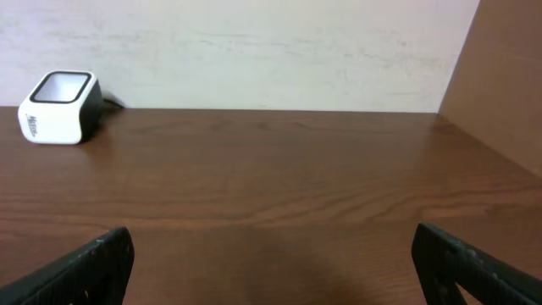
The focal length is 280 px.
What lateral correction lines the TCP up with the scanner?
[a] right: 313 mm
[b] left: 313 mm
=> [b] left: 313 mm
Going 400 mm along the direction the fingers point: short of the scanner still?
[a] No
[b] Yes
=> [a] No
